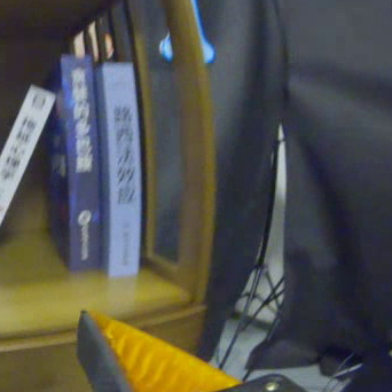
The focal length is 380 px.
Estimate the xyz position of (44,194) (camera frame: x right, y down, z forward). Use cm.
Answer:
(-24.1, -0.3, 56.3)

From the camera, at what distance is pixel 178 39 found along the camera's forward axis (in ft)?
1.097

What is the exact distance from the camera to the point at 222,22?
90.9 centimetres

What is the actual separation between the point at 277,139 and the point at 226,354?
0.762 metres

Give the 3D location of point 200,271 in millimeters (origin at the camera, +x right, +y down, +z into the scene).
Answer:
(8, 78, 350)

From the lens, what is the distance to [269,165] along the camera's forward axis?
106.6cm

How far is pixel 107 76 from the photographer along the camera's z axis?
362mm

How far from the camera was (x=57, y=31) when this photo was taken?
1.679 feet

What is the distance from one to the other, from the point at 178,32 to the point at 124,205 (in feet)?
0.670

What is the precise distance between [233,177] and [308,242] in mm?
368

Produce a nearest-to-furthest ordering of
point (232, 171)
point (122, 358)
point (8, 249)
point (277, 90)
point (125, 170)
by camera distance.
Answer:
1. point (122, 358)
2. point (125, 170)
3. point (8, 249)
4. point (232, 171)
5. point (277, 90)

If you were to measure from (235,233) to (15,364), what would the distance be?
0.838 m

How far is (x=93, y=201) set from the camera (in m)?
0.396

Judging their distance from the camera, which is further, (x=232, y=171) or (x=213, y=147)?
(x=232, y=171)

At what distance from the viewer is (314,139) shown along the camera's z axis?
1.057 metres

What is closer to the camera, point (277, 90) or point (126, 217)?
point (126, 217)

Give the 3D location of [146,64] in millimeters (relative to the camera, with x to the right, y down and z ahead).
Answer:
(-46, -168, 404)

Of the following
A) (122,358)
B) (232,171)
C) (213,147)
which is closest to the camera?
(122,358)

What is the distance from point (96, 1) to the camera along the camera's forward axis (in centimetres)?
42.1

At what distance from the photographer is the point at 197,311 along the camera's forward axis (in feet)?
1.124

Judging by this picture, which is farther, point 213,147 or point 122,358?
point 213,147

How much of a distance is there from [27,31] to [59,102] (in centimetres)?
21.7

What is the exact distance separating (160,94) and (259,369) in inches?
40.51
